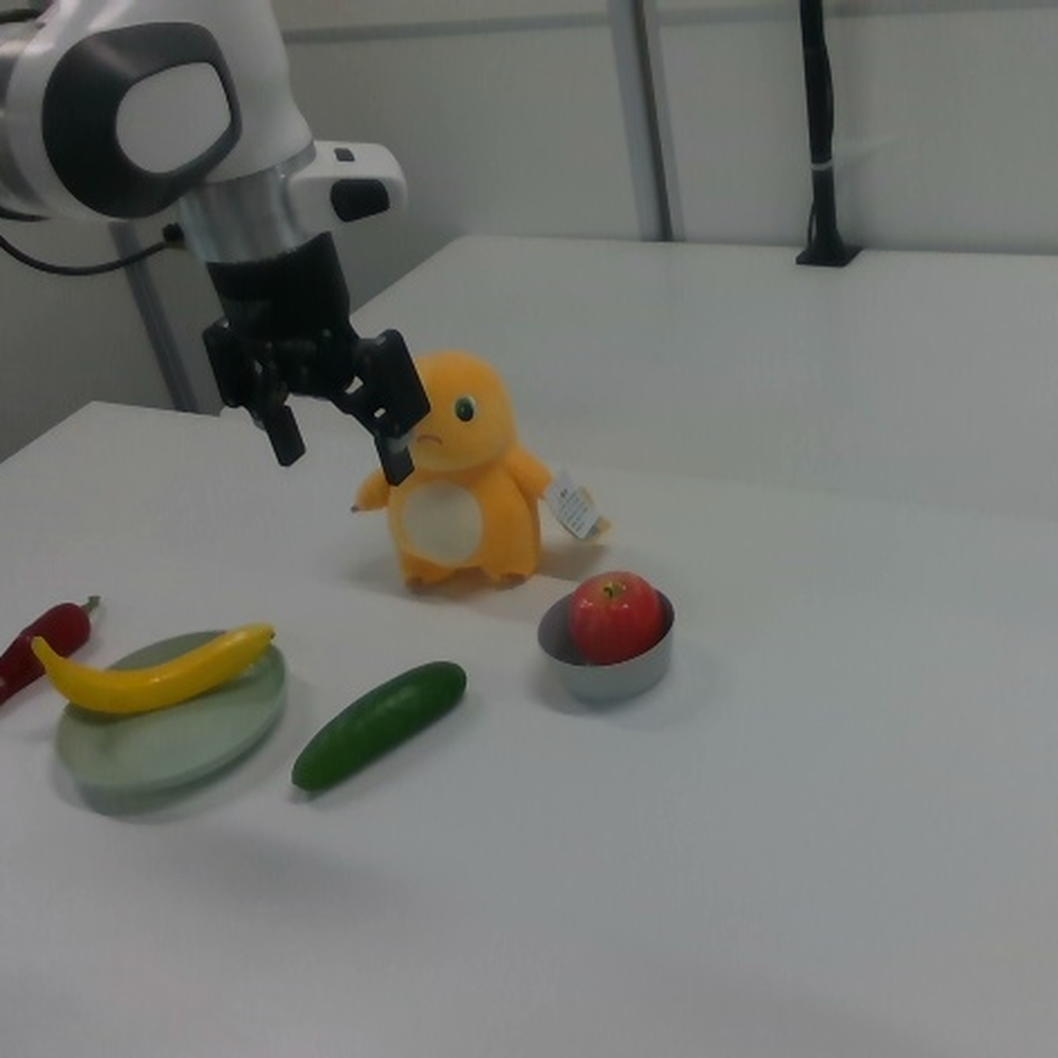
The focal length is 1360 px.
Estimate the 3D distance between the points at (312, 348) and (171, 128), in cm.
18.5
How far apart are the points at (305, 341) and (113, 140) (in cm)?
20.1
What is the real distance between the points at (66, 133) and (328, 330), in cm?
20.7
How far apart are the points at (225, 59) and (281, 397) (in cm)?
25.1
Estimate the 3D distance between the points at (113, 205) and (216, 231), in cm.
9.4
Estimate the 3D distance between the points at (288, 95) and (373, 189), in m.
0.07
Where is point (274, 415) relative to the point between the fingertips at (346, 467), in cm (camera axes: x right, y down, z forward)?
-4.7, -3.4, -0.3
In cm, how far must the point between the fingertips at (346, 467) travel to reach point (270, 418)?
5.9
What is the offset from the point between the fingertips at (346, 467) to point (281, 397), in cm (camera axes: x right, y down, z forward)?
-4.3, -4.6, -0.1
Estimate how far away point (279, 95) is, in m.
0.74
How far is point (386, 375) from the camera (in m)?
0.81
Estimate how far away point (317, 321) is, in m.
0.81
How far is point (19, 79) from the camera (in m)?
0.64
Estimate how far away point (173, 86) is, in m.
0.66
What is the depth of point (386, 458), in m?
0.86
